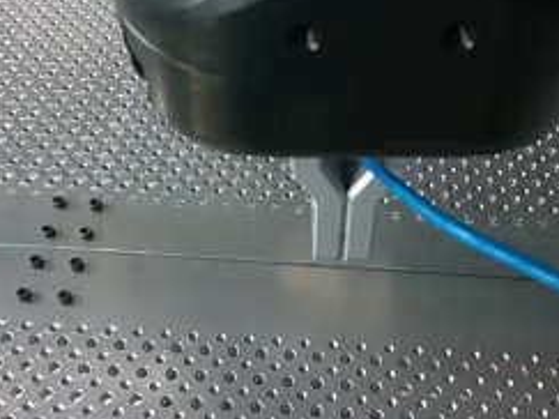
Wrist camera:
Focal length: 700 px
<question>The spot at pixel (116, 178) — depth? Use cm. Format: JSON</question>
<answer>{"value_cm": 59.7}</answer>
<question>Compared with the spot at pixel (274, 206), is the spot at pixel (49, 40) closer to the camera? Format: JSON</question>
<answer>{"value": false}</answer>
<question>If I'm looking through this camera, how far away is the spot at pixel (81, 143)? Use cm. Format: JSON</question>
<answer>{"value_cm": 62.4}</answer>
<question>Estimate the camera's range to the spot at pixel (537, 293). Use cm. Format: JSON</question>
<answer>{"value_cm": 52.4}</answer>
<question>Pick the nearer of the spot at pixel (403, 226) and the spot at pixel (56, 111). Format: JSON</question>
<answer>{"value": "spot at pixel (403, 226)"}</answer>
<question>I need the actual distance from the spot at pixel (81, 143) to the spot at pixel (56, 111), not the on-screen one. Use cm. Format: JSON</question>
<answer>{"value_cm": 5.2}</answer>
